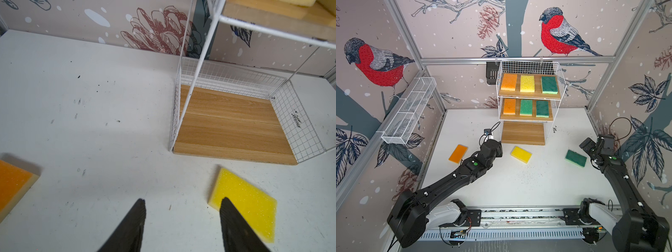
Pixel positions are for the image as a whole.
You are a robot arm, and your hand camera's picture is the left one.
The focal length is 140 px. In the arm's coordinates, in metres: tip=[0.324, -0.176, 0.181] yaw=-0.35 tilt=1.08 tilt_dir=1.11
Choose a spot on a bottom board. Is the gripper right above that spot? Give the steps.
Bottom board: at (232, 126)
Going straight down, the gripper lands at: (159, 219)
Offset right in the picture ≈ 0.162 m
Offset up in the picture ≈ 0.177 m
Picture right, in the arm's axes = (cos(yaw), sin(yaw)) = (cos(-0.35), sin(-0.35)) = (0.939, -0.343)
Picture up, in the arm's axes = (-sin(yaw), cos(yaw)) = (0.343, 0.939)
Move = offset right × picture right + offset up × picture up = 0.162 × (0.939, -0.343) + 0.177 × (0.343, 0.939) = (0.213, 0.111) m
New position = tip + move = (0.324, -0.176) + (0.213, 0.111) = (0.537, -0.065) m
Distance to move = √(0.213² + 0.111²) = 0.240 m
Lined up (within 0.02 m)? 0.240 ≥ 0.02, so no
